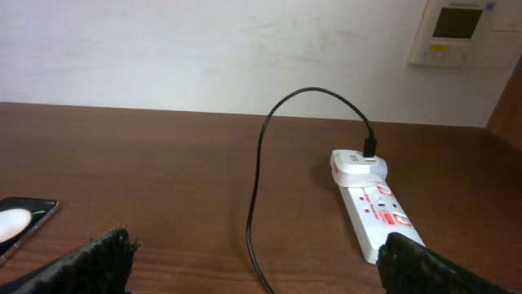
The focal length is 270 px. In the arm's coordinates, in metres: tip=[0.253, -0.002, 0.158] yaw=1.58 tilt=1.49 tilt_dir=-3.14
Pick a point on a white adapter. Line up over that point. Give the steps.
White adapter: pixel (359, 166)
Spot straight below the gripper: below the image
Error right in the image ≈ 0.137 m
Error up in the image ≈ 0.229 m
Image right, in the arm's axes = (cos(yaw), sin(yaw)) = (cos(1.58), sin(1.58)) = (-0.009, 1.000)
Image up, in the arm's axes = (-sin(yaw), cos(yaw)) = (-1.000, -0.009)
Move = error right × image right + error up × image up = 0.137 × (-0.009, 1.000) + 0.229 × (-1.000, -0.009) = (-0.230, 0.135) m
Goal = tip + move = (0.253, -0.002) + (-0.230, 0.135) = (0.023, 0.133) m
Distance to move = √((-0.230)² + 0.135²) = 0.267 m
Lined up before the move (within 0.02 m)? 0.267 ≥ 0.02, so no
